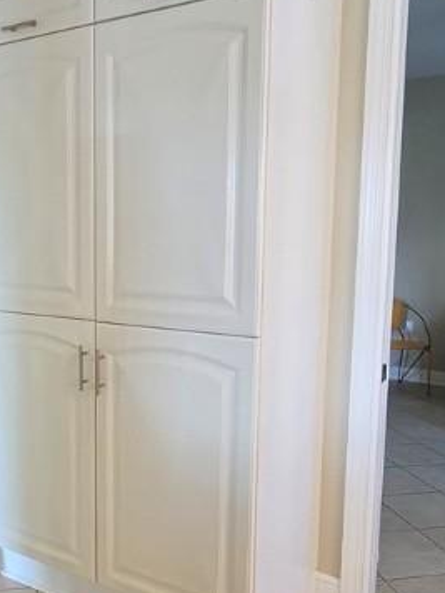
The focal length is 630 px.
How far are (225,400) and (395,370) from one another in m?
4.74

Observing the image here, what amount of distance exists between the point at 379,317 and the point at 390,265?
17 cm

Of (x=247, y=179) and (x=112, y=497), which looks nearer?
(x=247, y=179)

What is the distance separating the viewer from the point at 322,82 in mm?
1938

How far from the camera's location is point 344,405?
211 centimetres

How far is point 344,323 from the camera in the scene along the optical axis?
2.10m

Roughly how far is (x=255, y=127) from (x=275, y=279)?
1.32 ft

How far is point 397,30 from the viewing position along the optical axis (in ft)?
6.54

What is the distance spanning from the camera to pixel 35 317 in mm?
2067

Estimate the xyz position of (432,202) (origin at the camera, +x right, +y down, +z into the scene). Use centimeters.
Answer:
(187, -84, 590)

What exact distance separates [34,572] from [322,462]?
3.78 feet

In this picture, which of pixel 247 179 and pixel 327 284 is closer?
pixel 247 179

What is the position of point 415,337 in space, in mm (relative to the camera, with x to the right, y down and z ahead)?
(1728, 382, 5845)

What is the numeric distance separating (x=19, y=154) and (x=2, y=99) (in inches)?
7.8

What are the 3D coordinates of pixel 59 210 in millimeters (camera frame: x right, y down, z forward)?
(-527, -272, 1978)

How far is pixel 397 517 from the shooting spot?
306 centimetres

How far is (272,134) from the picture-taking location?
1.66 m

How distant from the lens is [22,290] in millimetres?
2090

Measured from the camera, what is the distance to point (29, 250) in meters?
2.06

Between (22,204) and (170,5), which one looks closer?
(170,5)

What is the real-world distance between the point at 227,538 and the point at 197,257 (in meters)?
0.81
